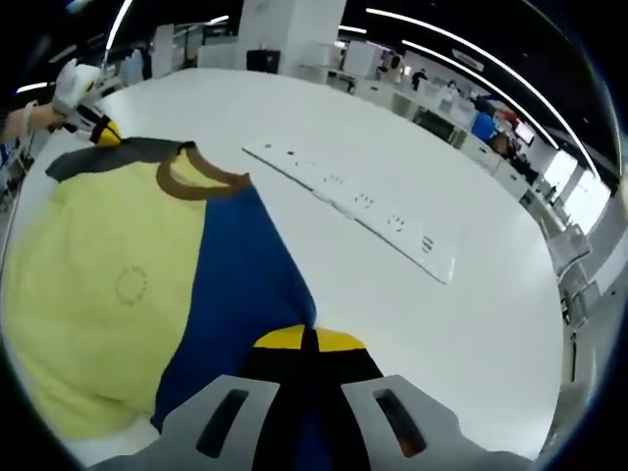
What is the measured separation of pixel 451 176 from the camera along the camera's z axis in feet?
1.163

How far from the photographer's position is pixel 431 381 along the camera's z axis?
109mm

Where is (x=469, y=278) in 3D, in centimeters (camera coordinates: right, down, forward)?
(18.0, 4.8, 18.2)

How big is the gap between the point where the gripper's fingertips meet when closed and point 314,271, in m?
0.041

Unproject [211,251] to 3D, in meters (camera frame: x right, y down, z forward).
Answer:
(-0.076, 0.012, 0.146)

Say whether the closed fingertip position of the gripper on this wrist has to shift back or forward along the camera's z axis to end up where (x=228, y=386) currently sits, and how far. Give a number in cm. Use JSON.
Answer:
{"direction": "back", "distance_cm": 7.3}

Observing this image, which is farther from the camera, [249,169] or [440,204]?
[440,204]

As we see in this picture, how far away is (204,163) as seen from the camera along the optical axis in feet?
0.705

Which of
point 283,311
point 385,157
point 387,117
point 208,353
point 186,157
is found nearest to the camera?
point 208,353

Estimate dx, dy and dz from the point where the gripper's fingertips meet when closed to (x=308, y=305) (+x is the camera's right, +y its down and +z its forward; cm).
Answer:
(-1.3, -0.9, 0.5)

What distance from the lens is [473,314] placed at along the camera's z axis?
0.152 metres

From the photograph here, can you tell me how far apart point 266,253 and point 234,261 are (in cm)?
2.5

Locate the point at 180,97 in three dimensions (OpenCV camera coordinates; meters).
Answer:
(-0.389, -0.412, 0.424)

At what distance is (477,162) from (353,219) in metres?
1.978

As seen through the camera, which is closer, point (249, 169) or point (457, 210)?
point (249, 169)

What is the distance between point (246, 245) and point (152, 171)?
173 mm

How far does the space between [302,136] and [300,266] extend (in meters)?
0.233

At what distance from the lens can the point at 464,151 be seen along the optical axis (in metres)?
1.394

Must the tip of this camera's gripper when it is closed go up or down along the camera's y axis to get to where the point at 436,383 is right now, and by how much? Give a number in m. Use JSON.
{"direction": "down", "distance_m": 0.058}

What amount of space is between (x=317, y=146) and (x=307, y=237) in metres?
0.176

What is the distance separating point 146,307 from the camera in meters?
0.104

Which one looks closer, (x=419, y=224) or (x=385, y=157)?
(x=419, y=224)

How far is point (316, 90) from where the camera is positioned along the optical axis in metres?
0.600

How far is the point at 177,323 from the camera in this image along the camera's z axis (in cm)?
10.6

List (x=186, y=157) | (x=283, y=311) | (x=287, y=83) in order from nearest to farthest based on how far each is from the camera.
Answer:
(x=283, y=311) < (x=186, y=157) < (x=287, y=83)

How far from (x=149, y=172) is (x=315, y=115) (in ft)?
1.126

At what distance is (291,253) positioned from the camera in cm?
16.3
